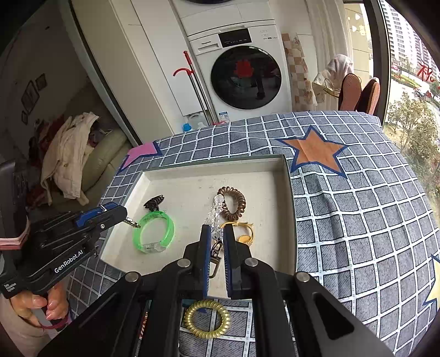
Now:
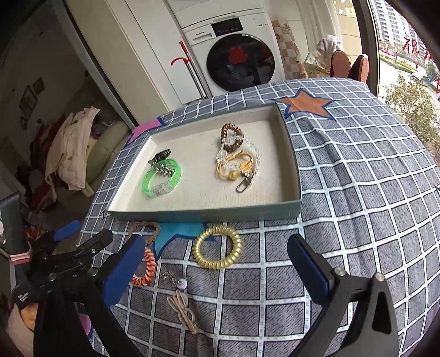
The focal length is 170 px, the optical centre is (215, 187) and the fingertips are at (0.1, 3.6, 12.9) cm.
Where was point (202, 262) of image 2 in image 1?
[193, 331]
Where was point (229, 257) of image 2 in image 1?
[217, 331]
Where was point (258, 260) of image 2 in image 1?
[244, 335]
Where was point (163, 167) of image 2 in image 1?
[155, 219]
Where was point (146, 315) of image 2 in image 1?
out of view
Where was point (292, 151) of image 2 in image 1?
[294, 226]
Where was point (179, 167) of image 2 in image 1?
[172, 223]
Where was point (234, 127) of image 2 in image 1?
[233, 190]
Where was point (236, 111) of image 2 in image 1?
[238, 160]
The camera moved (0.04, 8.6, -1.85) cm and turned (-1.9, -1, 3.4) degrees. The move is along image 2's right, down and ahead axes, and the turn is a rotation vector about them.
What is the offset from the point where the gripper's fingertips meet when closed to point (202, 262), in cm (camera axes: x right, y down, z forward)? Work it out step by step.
Same point in image 1: (193, 331)
Lens distortion: too large to triangulate
Depth by eye ≈ 16.9 cm
Right of the camera ≈ -1.4 cm
Down from the camera ≈ 8.1 cm
From the fingertips = (right, down, depth) - fingertips = (-1.4, 8.1, 16.9) - (0.1, 3.6, 12.9) = (-1.5, 4.5, 4.0) cm
Between the fingers? no
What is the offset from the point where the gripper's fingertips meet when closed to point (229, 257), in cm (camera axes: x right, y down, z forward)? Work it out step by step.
Same point in image 1: (217, 331)
Lens distortion: too large to triangulate
Depth by eye ≈ 16.3 cm
Right of the camera ≈ 1.4 cm
Down from the camera ≈ 7.2 cm
From the fingertips = (right, down, depth) - fingertips = (1.4, 7.2, 16.3) - (0.1, 3.6, 12.9) = (1.3, 3.6, 3.4) cm
Between the fingers? no
